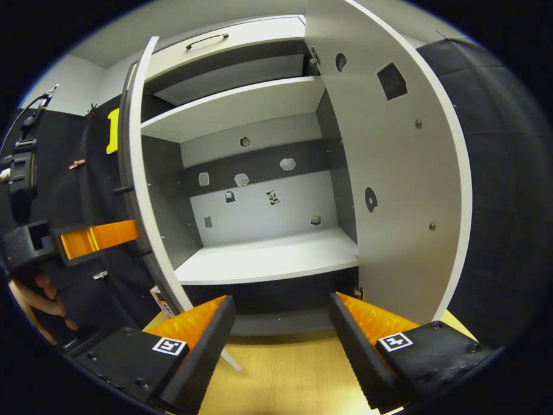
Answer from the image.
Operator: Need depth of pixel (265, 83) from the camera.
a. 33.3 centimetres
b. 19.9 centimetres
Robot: a. 33.3 centimetres
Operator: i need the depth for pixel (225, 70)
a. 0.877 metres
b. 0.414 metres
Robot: b. 0.414 metres
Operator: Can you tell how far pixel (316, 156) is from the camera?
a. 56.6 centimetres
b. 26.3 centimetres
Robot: a. 56.6 centimetres
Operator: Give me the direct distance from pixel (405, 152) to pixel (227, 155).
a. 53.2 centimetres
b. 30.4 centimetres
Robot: a. 53.2 centimetres
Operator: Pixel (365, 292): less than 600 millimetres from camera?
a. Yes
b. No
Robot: a. Yes
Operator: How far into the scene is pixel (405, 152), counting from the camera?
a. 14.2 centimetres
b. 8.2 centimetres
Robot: a. 14.2 centimetres
